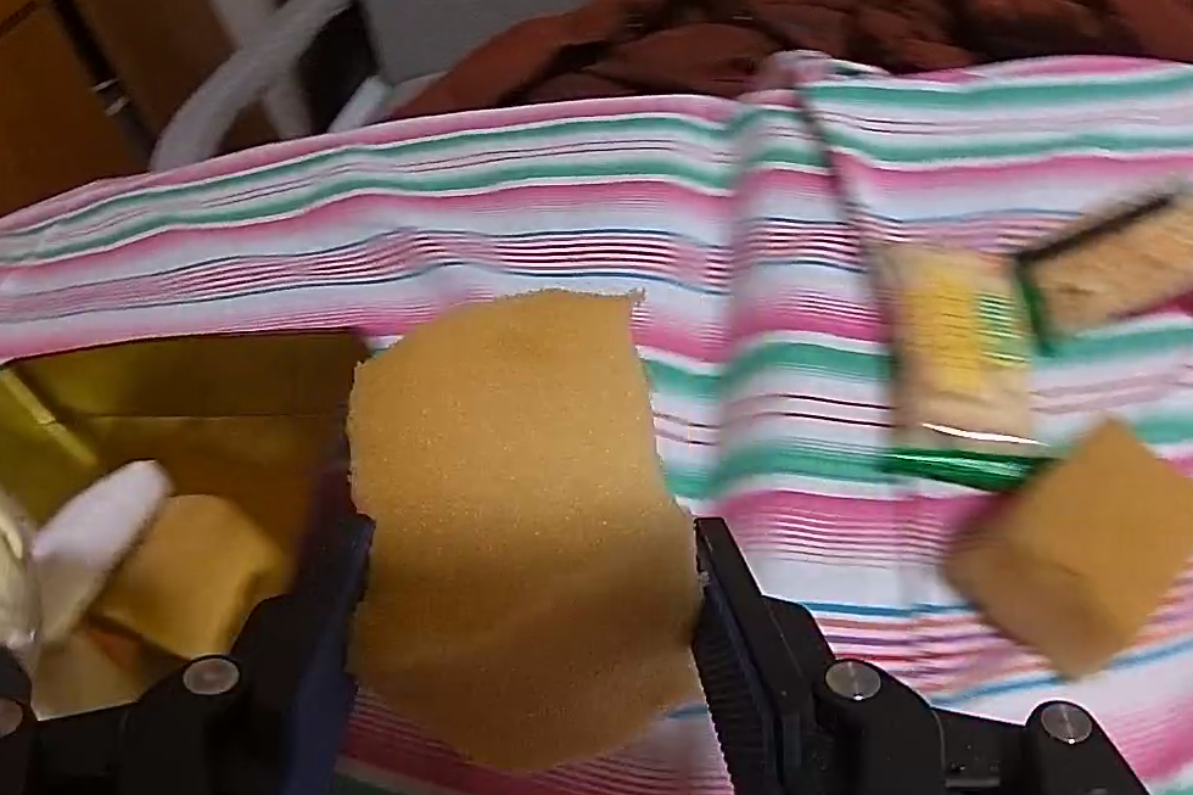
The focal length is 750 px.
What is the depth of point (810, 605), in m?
0.198
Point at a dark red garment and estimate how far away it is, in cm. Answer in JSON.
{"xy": [961, 3], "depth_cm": 53.9}
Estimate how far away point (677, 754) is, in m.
0.183
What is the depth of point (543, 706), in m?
0.108
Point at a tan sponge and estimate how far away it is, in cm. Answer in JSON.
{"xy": [528, 608], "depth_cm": 10.0}
